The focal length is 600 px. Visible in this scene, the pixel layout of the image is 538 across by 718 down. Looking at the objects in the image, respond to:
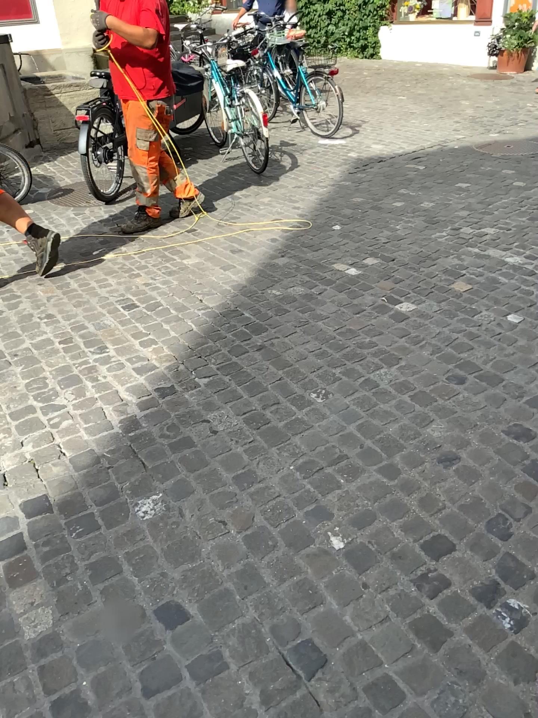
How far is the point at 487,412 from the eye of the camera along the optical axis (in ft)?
7.59

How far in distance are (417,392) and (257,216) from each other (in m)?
2.42

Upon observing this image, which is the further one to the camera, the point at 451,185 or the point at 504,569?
the point at 451,185

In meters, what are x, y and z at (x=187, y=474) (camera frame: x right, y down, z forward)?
(-0.28, 0.43, 2.08)

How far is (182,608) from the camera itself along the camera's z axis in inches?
64.2

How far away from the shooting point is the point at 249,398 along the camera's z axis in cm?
245

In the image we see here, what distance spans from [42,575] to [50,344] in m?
1.42

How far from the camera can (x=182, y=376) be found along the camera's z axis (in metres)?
2.60

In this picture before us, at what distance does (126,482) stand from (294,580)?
2.28 feet

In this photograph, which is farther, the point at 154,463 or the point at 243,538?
the point at 154,463

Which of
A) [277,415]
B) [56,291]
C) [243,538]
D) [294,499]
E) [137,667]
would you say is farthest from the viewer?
[56,291]

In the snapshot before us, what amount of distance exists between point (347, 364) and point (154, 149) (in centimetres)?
240

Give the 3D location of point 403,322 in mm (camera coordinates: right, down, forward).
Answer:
(671, -142, 2943)

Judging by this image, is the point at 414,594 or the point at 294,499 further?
the point at 294,499

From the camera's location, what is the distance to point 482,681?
1446mm

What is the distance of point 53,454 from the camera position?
2.19m

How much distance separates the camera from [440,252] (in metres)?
3.68

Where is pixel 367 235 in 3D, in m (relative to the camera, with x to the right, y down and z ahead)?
(0.67, -0.77, 3.99)

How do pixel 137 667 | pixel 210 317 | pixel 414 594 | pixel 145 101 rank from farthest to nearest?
pixel 145 101 → pixel 210 317 → pixel 414 594 → pixel 137 667

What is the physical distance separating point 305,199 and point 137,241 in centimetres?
142

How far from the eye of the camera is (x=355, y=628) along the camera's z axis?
1.57 m

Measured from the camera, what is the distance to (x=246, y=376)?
8.50 ft

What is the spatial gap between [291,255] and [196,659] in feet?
8.68
